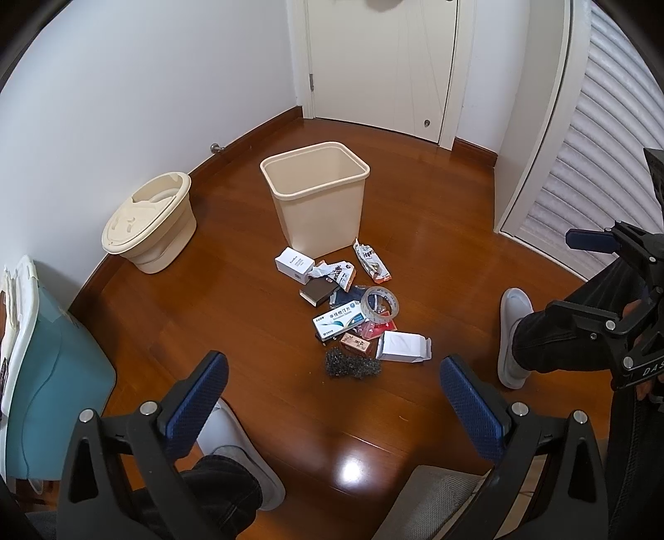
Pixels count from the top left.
[INFO] depth to the spot at <441, 317> (centimetres): 61
[INFO] depth to the spot at <507, 254> (centimetres): 72
[INFO] depth to the spot at <323, 113> (centimetres): 133
[INFO] depth to the spot at <404, 429> (centimetres): 47
[INFO] depth to the spot at <317, 75> (centimetres): 112
[INFO] depth to the spot at <203, 303> (centimetres): 66
